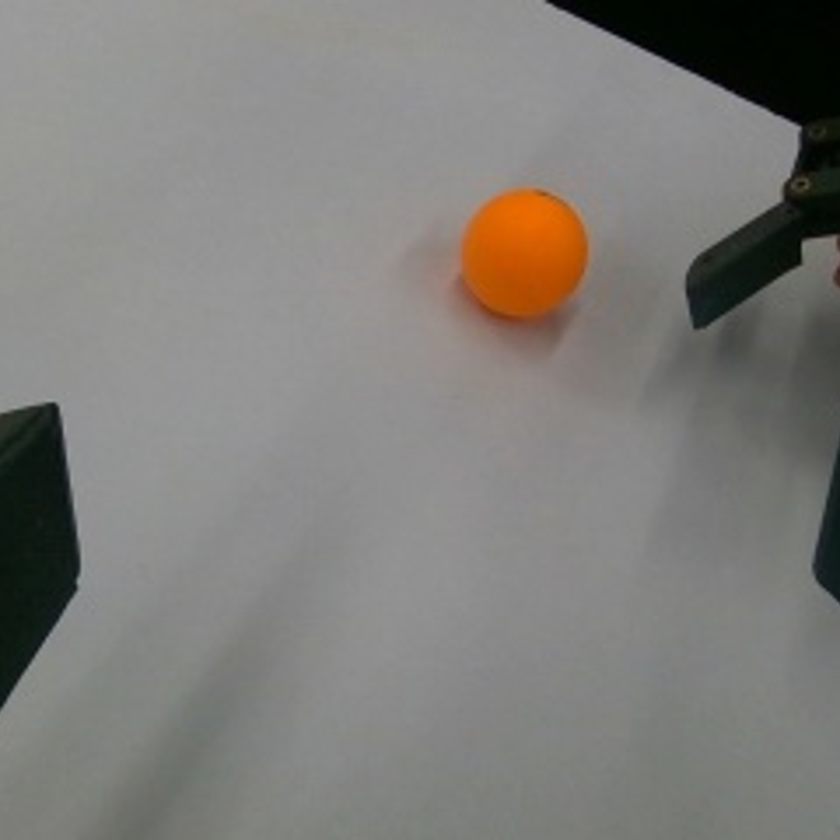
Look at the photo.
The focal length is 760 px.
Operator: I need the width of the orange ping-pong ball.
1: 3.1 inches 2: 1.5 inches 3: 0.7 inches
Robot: 2
